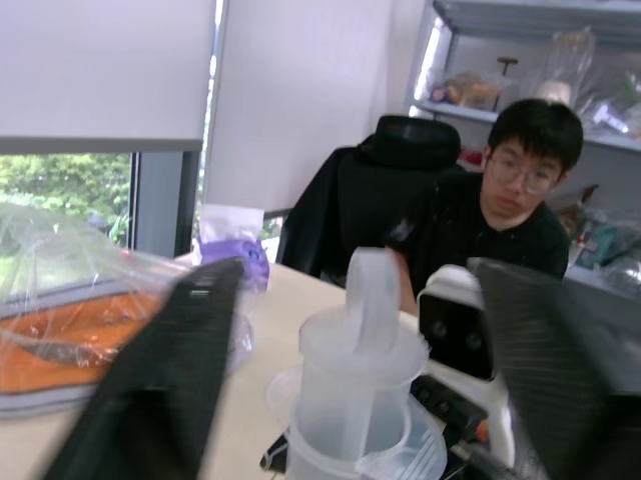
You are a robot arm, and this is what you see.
Measured from the camera, the closer of the person at (521, 190) and the spot at pixel (454, 457) is the spot at pixel (454, 457).
From the viewpoint of this photo, the spot at pixel (35, 79) is 59.4 cm away.
The range from the camera to the spot at pixel (35, 45) is 57.9 cm.
For the spot at pixel (38, 89) versus the spot at pixel (214, 39), closer to the camera is the spot at pixel (38, 89).
